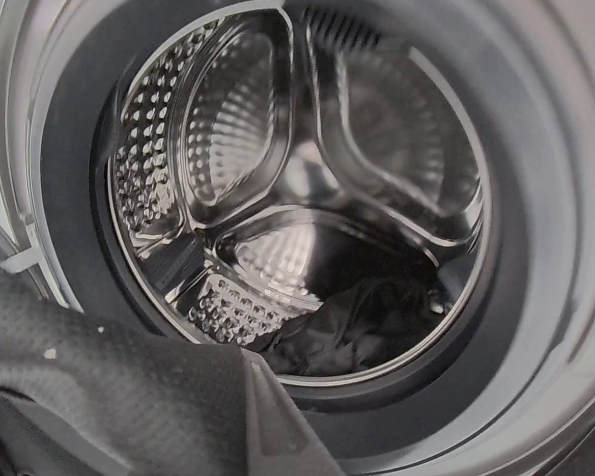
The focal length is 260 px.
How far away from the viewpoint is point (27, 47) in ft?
0.267

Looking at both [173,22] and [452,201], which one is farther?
[452,201]

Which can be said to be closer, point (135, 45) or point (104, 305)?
point (135, 45)

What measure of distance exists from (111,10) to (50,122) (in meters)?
0.088

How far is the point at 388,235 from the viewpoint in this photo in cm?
38.3

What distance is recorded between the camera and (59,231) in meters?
0.153

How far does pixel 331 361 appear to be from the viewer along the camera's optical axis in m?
0.278

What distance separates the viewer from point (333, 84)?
12.38 inches

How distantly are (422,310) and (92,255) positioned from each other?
370 mm

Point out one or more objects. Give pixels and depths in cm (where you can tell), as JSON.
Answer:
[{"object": "drum", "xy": [310, 200], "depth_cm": 37.8}, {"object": "cloth", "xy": [76, 394]}]

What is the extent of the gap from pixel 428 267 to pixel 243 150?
0.327 meters

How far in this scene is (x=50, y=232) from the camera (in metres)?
0.145

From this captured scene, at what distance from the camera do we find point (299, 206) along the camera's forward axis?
386 mm

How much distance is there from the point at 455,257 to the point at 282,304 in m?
0.290

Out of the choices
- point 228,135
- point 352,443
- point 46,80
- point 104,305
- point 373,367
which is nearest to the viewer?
point 46,80

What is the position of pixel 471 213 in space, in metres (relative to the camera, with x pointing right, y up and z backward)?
(0.246, 0.029, -0.352)

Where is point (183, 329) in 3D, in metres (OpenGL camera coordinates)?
(-0.120, -0.103, -0.263)

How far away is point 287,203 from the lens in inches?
15.32
